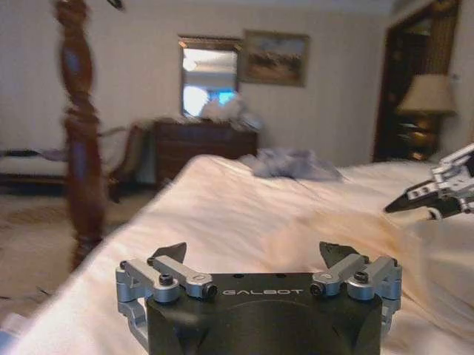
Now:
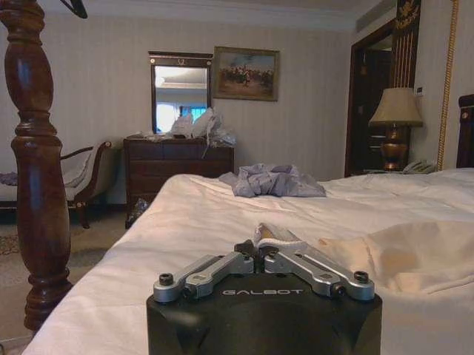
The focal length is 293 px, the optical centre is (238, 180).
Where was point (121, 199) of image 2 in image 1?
[150, 177]
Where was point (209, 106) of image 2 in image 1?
[236, 90]
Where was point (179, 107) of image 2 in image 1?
[207, 91]
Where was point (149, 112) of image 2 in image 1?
[178, 95]
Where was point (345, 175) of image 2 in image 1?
[368, 162]
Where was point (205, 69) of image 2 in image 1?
[234, 54]
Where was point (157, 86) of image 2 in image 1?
[187, 69]
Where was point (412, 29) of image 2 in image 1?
[452, 12]
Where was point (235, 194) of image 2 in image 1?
[253, 175]
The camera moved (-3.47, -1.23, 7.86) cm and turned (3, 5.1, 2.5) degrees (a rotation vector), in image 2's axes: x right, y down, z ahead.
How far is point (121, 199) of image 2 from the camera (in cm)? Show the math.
In image 1: (150, 177)
Lens distortion: small
With the camera's turn undone = (150, 177) rotated by (-3, -5.1, -2.5) degrees = (121, 197)
Parallax in y = 197 - 199 = -2 px, too small to triangulate
Depth by eye ≈ 340.1 cm
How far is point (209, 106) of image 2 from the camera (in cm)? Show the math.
In image 1: (236, 90)
Lens distortion: small
With the camera's turn undone = (236, 90) rotated by (-3, -5.1, -2.5) degrees = (206, 107)
Parallax in x = 206 - 209 = -3 px, too small to triangulate
Depth by eye ≈ 341.0 cm
